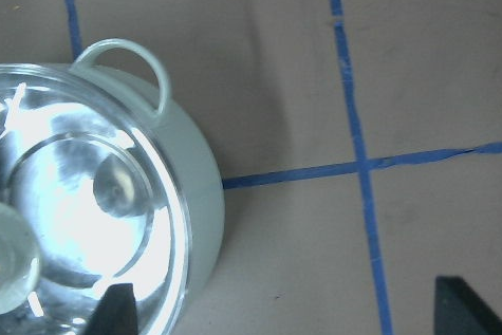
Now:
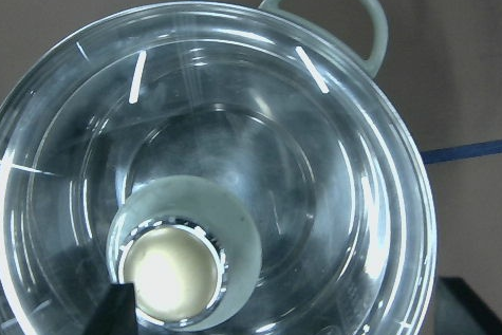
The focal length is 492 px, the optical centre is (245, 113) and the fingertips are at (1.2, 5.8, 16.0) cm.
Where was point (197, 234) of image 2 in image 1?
out of view
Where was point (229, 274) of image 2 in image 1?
[4, 280]
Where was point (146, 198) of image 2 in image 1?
out of view
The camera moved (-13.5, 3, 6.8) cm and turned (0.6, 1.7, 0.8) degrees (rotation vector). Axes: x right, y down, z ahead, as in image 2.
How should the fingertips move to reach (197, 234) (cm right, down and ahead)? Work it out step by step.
Same point in image 1: out of view, so can't triangulate
Estimated depth ≈ 19.3 cm
Right of the camera = (x - centre x) × depth / focal length = (197 - 245) × 19.3 / 492 = -1.9 cm
Down from the camera = (y - centre y) × depth / focal length = (234 - 113) × 19.3 / 492 = 4.7 cm
From the fingertips = (right, down, depth) - fingertips = (-1.9, 4.7, 19.3) - (1.2, 5.8, 16.0) = (-3.1, -1.1, 3.3) cm
Between the fingers? no
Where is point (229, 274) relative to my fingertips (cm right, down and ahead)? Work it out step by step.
Same point in image 1: (4, 280)
Lens distortion: small
Corrected for the turn = (4, 280) rotated by (-0.6, -1.7, -0.8) degrees = (-13, 292)
Disparity in x = -13 - 229 = -242 px
Pixels from centre = -13 - 245 = -258 px
Depth = (focal length × move right - pixels from centre × move ahead) / disparity = (492 × (-13.5) - (-258) × 6.8) / (-242) = (-6642 - (-1754.4)) / (-242) = -4887.6 / (-242) = 20.2 cm
Right of the camera = (x - centre x) × depth / focal length = (229 - 245) × 20.2 / 492 = -0.7 cm
Down from the camera = (y - centre y) × depth / focal length = (274 - 113) × 20.2 / 492 = 6.6 cm
From the fingertips = (right, down, depth) - fingertips = (-0.7, 6.6, 20.2) - (1.2, 5.8, 16.0) = (-1.9, 0.8, 4.2) cm
Between the fingers? no
